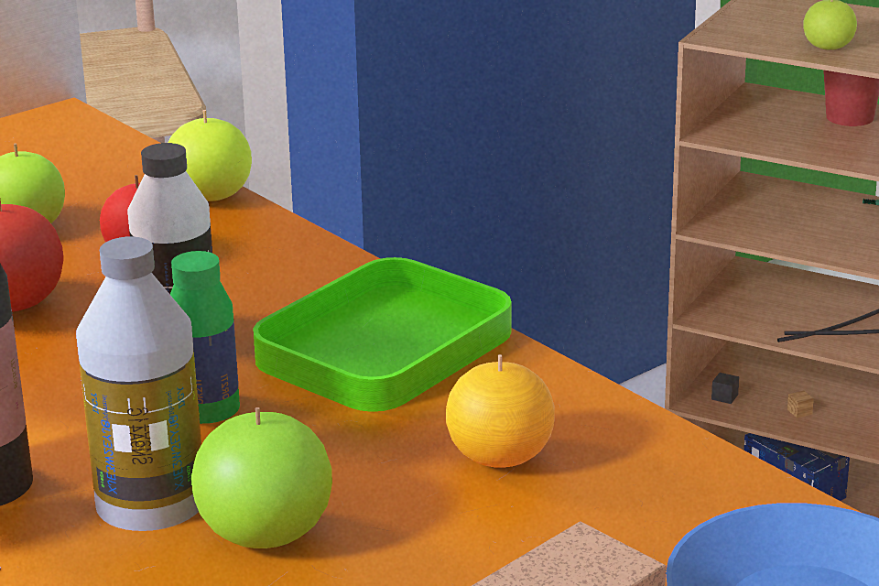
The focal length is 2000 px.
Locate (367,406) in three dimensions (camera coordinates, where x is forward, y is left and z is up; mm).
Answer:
(1300, 47, -74)

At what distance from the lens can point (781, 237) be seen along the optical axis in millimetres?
2625

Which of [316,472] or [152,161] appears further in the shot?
[152,161]

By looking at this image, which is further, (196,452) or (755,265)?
(755,265)

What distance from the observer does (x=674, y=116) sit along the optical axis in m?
2.971

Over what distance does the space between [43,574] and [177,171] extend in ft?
1.036

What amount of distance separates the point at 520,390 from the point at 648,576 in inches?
7.89

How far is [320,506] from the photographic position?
45.10 inches

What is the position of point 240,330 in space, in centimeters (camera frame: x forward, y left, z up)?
(140.6, 14.0, -2.7)

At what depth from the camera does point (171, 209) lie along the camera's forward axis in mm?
1340

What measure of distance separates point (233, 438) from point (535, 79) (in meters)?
1.683

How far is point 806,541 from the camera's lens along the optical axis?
3.738 feet

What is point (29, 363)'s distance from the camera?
1369 mm

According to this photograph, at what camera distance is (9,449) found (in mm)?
1199

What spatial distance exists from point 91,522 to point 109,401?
0.294 feet

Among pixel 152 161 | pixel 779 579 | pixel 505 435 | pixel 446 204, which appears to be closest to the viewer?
pixel 779 579

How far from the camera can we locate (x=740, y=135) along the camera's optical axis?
259.4cm
